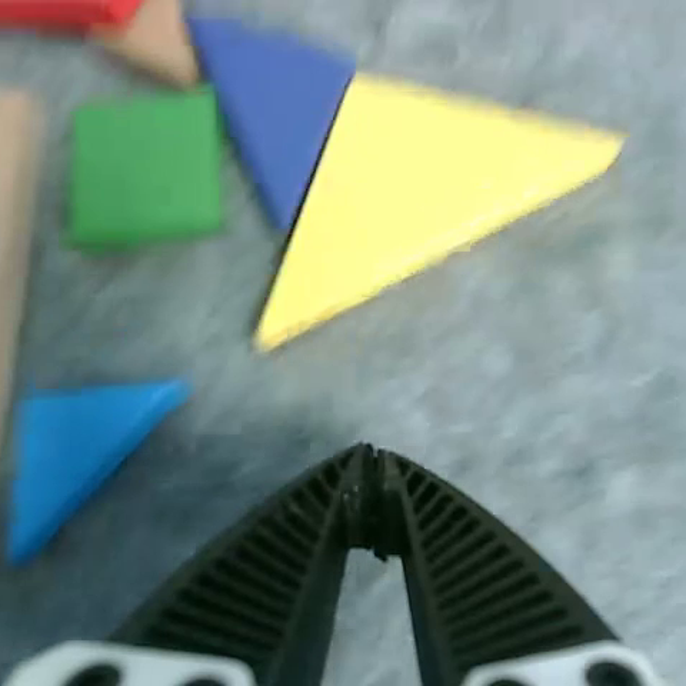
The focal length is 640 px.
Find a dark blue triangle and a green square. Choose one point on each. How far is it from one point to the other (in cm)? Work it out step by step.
Dark blue triangle: pixel (277, 107), depth ≈ 16.1 cm
Green square: pixel (145, 165), depth ≈ 15.7 cm
Difference in the image plane ≈ 3.5 cm
Depth difference = 16.1 - 15.7 = 0.4 cm
Total distance = √(difference in the image plane² + depth difference²) = √(3.5² + 0.4²) = 3.5 cm
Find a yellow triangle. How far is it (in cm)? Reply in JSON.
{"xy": [416, 215], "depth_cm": 15.5}
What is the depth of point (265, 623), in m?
0.08
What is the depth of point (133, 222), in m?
0.15
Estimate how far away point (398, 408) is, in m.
0.15
